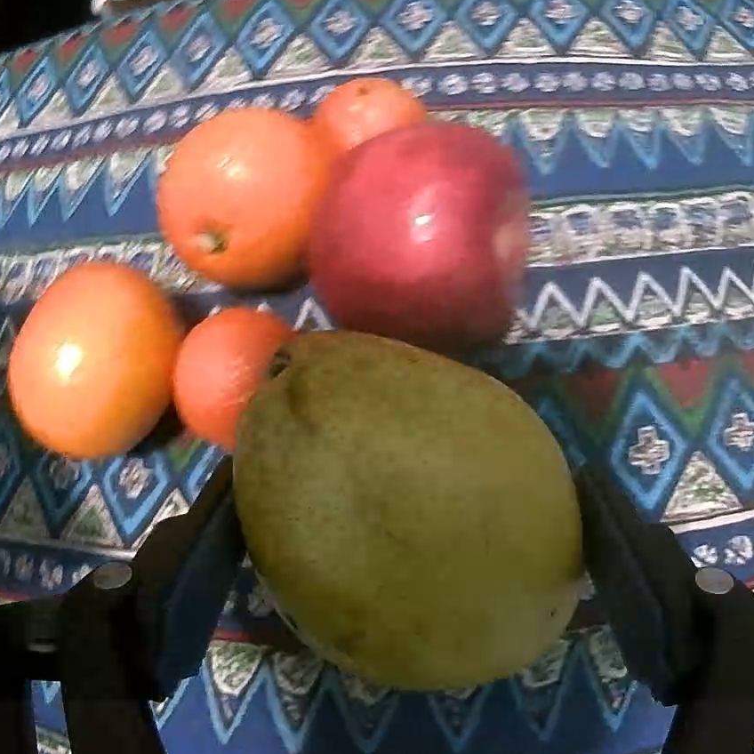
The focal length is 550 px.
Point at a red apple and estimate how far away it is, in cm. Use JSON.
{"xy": [420, 218], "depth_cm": 13.4}
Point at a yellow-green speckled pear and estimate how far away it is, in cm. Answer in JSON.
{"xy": [410, 515], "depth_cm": 7.9}
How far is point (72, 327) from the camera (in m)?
0.135
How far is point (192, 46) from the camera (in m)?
0.234
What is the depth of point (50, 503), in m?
0.168
